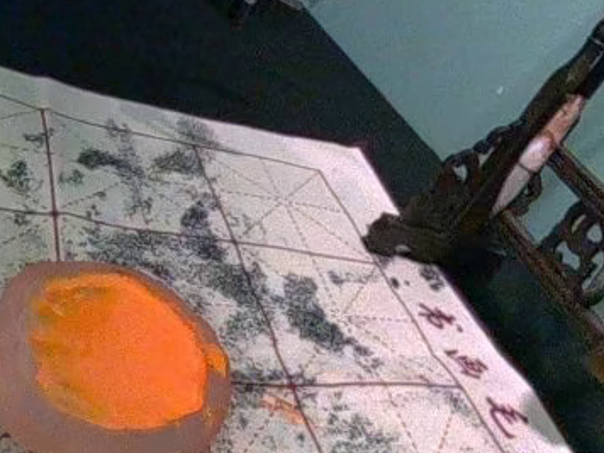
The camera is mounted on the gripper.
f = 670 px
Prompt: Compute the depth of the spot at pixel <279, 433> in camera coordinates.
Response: 26.9 cm

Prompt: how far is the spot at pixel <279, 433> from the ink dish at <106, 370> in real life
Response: 7.9 cm

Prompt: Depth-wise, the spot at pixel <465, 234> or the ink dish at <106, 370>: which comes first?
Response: the ink dish at <106, 370>

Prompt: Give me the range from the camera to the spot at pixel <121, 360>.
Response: 23.8 cm

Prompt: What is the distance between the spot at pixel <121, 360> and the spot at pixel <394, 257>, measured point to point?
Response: 23.3 cm

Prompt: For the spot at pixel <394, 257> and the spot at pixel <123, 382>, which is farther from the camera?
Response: the spot at pixel <394, 257>

